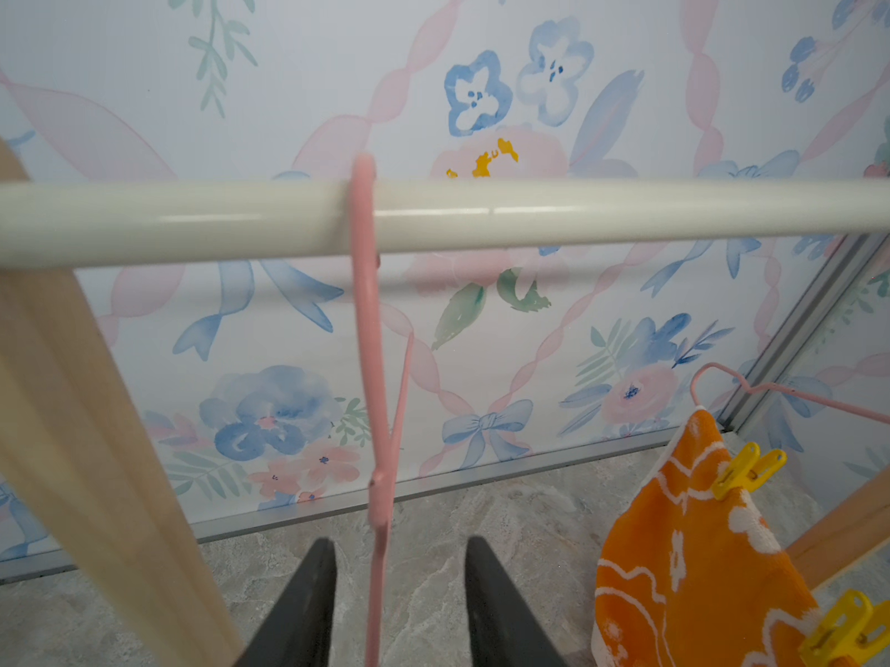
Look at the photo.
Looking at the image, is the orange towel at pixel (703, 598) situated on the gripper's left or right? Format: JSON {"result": "right"}
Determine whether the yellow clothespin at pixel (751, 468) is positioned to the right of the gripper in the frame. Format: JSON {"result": true}
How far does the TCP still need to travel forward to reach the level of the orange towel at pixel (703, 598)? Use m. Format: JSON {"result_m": 0.114}
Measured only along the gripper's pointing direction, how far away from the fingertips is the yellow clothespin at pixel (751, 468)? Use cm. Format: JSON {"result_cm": 14.7}
